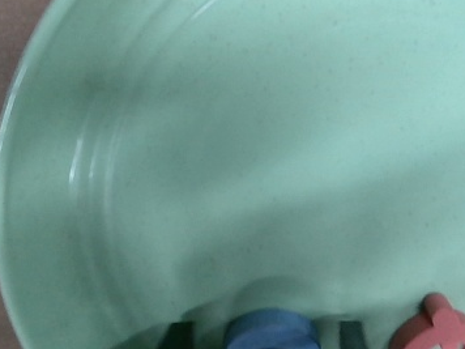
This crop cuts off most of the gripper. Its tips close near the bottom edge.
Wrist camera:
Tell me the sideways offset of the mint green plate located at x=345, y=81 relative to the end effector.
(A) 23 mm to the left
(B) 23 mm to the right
(B)

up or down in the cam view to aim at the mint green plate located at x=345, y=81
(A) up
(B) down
(A)

